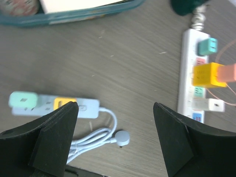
Compute the distance from the fingertips to the teal plug at (207, 46).
37.4 centimetres

Along the line the hand is pointing, how far ahead of the fingertips does the round plug at (122, 137) lie?
5.1 centimetres

Estimate the distance between the fingertips and the mint plug at (23, 100).
19.2 centimetres

gripper pushed 23 centimetres where it points... still short of the small light-blue strip at (86, 107)?
no

Test item: indicate whether the round plug at (122, 137) is located left or right of the gripper.
right

